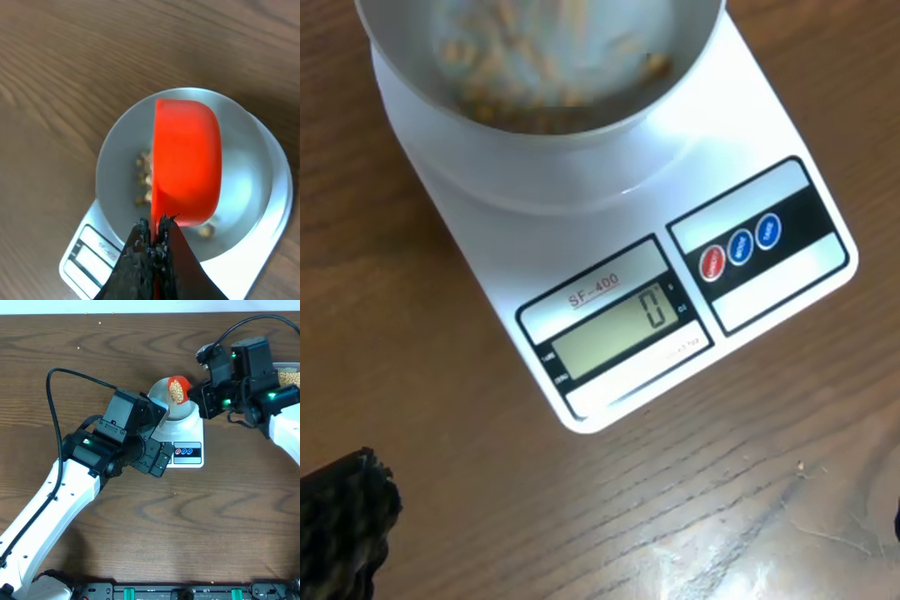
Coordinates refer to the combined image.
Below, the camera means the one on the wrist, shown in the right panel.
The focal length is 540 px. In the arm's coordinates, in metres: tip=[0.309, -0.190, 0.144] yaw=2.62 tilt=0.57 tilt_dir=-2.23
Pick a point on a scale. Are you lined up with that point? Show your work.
Scale: pixel (611, 217)
Where the gripper would land: (617, 414)
Error right in the picture ≈ -0.005 m
Error up in the picture ≈ 0.083 m
Picture right, in the arm's axes = (cos(yaw), sin(yaw)) = (cos(2.62), sin(2.62)) = (-0.867, 0.498)
Picture up, in the arm's axes = (-sin(yaw), cos(yaw)) = (-0.498, -0.867)
Move = error right × picture right + error up × picture up = -0.005 × (-0.867, 0.498) + 0.083 × (-0.498, -0.867) = (-0.037, -0.074) m
New position = tip + move = (0.309, -0.190) + (-0.037, -0.074) = (0.272, -0.264) m
Length of the move = √((-0.037)² + (-0.074)²) = 0.083 m
Lined up (within 0.02 m)? 0.083 ≥ 0.02, so no
